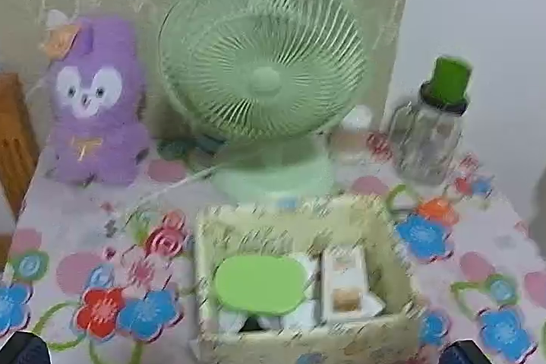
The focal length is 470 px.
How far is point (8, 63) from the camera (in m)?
0.601
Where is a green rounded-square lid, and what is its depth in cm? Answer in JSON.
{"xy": [254, 284], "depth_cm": 46.4}
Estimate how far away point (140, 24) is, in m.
0.595
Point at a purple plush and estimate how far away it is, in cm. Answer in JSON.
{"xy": [98, 137], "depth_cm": 58.8}
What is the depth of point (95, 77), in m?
0.566
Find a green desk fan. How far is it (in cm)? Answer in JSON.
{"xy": [263, 51], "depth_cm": 41.5}
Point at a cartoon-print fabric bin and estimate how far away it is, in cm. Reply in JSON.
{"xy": [228, 229], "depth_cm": 48.4}
